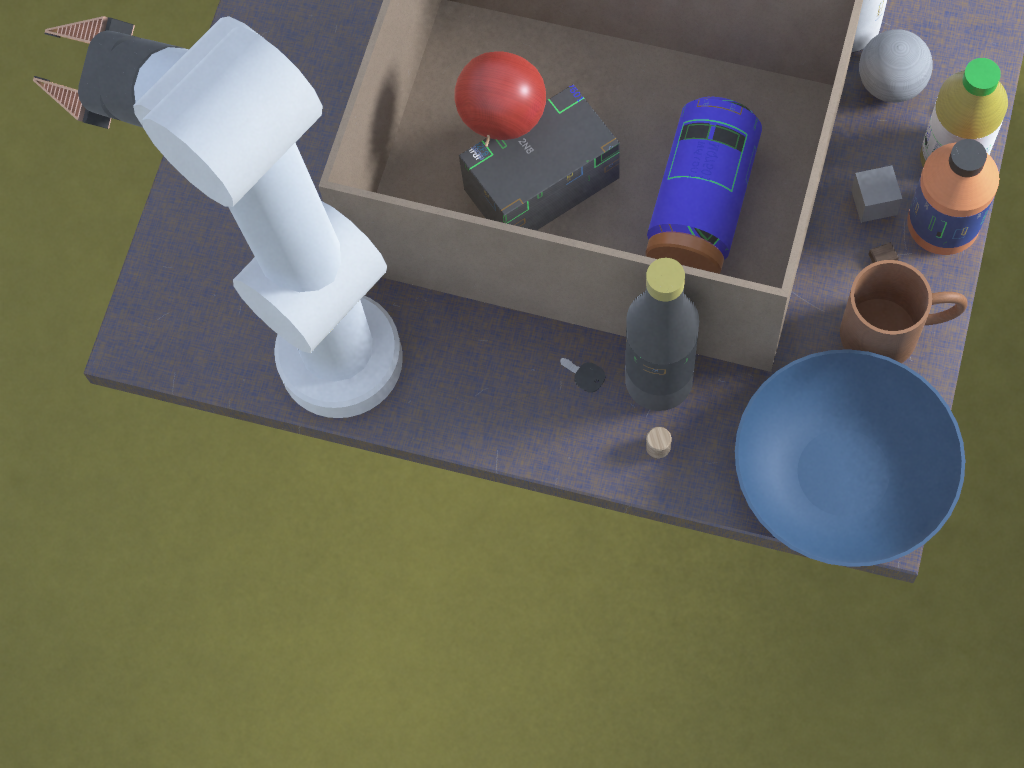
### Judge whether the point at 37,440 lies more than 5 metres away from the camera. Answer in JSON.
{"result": false}

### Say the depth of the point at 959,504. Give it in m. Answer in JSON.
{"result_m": 2.52}

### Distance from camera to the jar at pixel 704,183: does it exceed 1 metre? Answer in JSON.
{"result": true}

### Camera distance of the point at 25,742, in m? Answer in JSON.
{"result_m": 2.47}

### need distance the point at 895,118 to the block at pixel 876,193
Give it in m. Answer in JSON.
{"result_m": 0.10}

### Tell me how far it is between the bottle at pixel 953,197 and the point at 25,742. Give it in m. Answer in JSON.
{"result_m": 1.44}

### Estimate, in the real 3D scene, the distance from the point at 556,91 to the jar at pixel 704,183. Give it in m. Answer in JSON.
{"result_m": 0.20}

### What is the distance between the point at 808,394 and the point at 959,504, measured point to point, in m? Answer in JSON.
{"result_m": 0.91}

